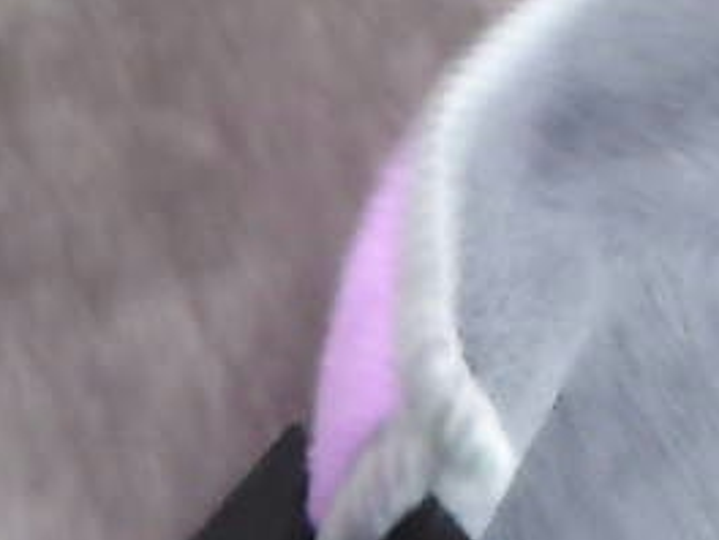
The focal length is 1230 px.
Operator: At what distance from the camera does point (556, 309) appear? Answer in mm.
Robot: About 226 mm from the camera.
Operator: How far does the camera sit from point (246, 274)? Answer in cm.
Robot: 19.8 cm from the camera.
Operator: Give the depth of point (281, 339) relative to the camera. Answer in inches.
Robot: It's 7.9 in away.
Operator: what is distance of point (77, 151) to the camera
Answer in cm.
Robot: Approximately 18.6 cm.
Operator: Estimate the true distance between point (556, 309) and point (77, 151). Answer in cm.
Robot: Close to 9.2 cm.
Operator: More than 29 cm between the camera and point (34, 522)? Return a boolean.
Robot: false
